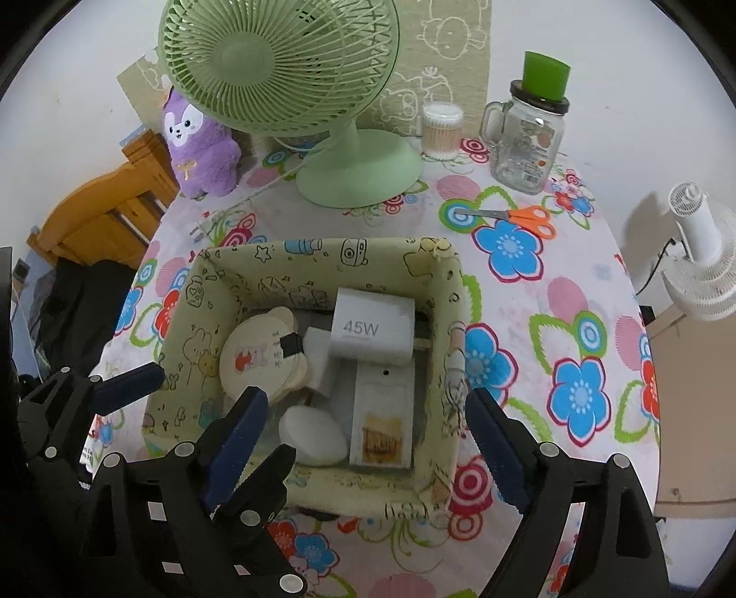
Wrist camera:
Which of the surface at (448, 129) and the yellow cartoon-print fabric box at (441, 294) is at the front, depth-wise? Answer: yellow cartoon-print fabric box at (441, 294)
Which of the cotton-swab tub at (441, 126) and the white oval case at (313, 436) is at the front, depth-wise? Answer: white oval case
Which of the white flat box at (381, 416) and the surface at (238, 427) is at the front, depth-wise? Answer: surface at (238, 427)
